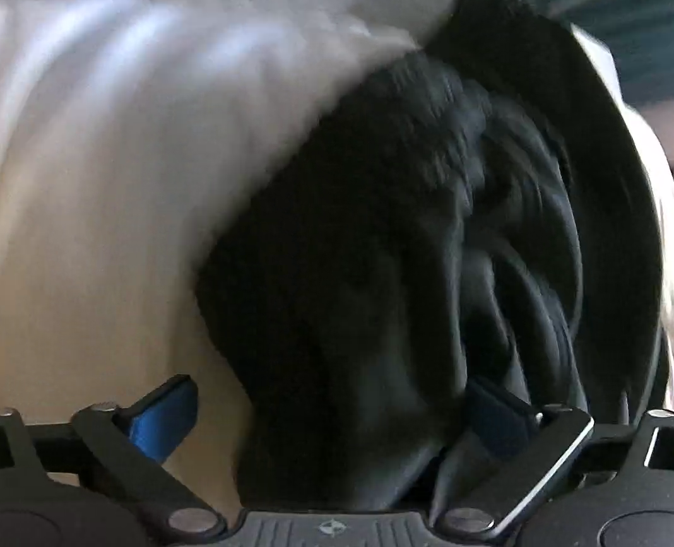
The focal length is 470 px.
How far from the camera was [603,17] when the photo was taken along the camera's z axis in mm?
1542

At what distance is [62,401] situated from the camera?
155 millimetres

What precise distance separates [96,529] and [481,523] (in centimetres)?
5.6

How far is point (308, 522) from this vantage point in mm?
61

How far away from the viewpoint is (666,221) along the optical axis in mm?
594

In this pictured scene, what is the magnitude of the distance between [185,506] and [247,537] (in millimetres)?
13

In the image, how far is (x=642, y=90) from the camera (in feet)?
4.972

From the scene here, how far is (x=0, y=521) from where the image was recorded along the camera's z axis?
1.97 inches

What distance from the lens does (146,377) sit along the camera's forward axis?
17.4cm

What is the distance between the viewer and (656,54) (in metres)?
1.429

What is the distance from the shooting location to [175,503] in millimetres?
65

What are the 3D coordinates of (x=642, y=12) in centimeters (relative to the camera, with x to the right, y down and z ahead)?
(125.1, -106.7, 141.9)

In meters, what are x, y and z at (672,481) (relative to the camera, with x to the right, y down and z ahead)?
(0.058, 0.036, 0.061)

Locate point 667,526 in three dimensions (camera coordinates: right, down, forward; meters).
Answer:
(0.050, 0.038, 0.051)
